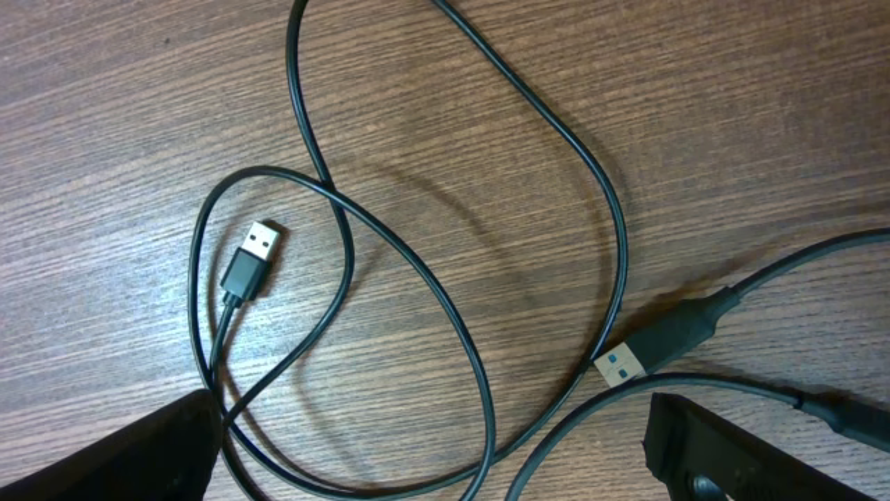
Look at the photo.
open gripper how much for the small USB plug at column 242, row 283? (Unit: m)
0.015 m
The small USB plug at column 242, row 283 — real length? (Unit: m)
0.034 m
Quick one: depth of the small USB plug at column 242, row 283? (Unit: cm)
17.8 cm
